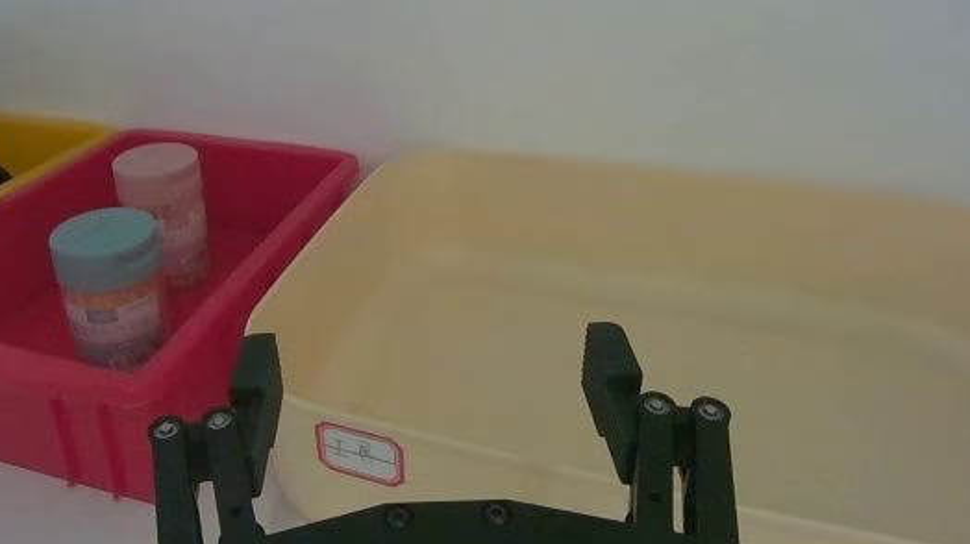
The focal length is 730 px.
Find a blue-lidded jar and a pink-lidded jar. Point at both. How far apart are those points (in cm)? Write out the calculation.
Blue-lidded jar: at (106, 248), depth ≈ 33.6 cm
Pink-lidded jar: at (160, 174), depth ≈ 41.6 cm
Difference across the image ≈ 3.6 cm
Depth difference = 41.6 - 33.6 = 8.0 cm
Total distance = √(difference across the image² + depth difference²) = √(3.6² + 8.0²) = 8.8 cm
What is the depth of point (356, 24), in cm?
45.2
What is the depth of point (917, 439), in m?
0.339
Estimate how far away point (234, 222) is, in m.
0.513
